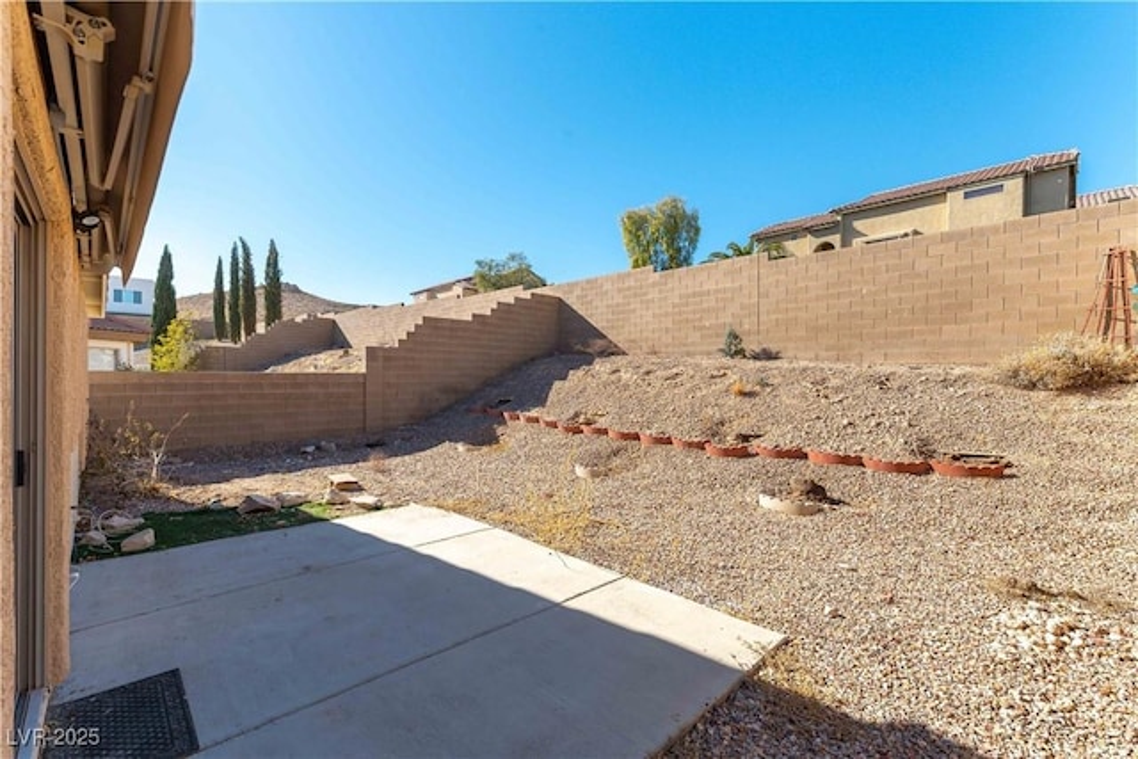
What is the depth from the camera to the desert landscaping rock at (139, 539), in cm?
465.2
